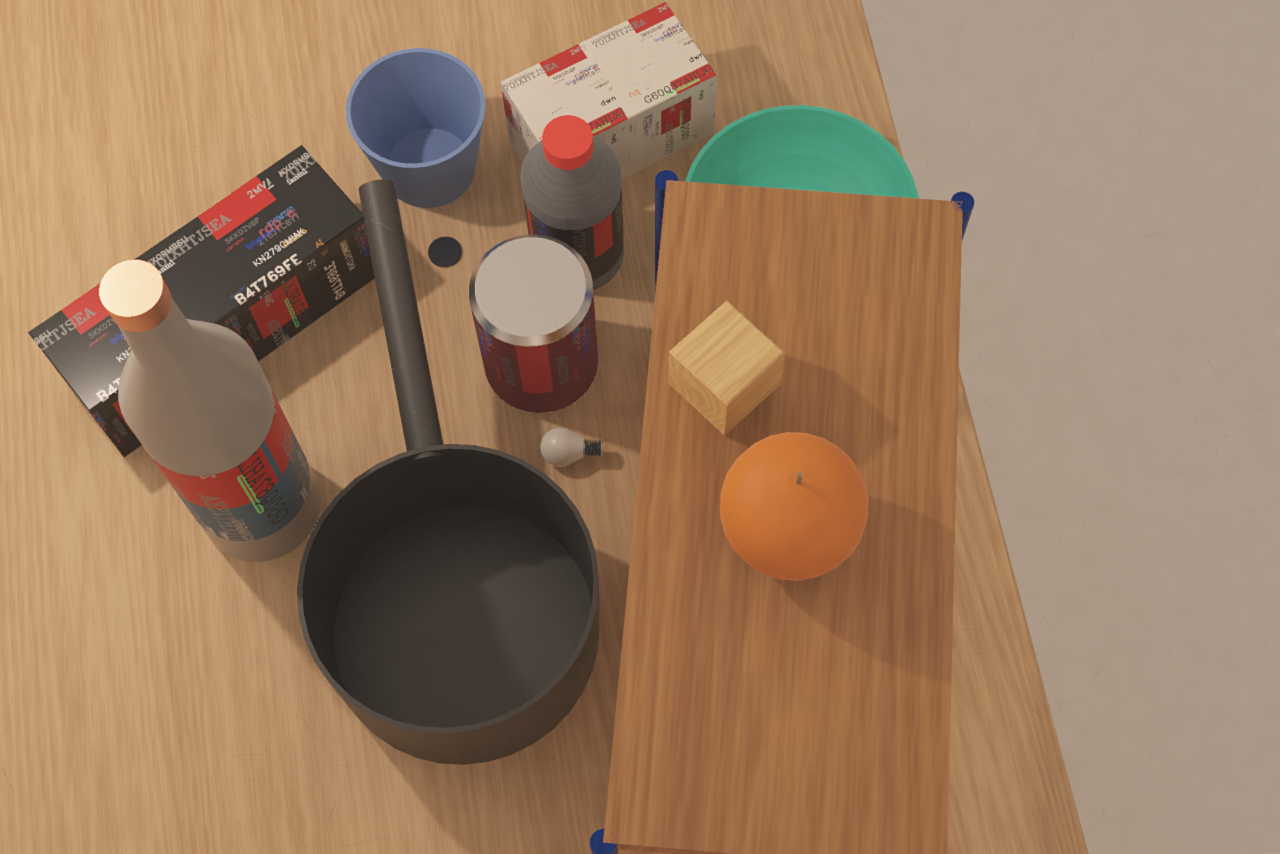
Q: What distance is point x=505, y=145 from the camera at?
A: about 123.0 cm
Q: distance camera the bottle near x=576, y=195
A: about 108.5 cm
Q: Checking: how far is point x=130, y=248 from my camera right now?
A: about 120.3 cm
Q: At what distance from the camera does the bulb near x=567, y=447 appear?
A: about 112.0 cm
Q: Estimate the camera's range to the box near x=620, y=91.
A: about 116.1 cm
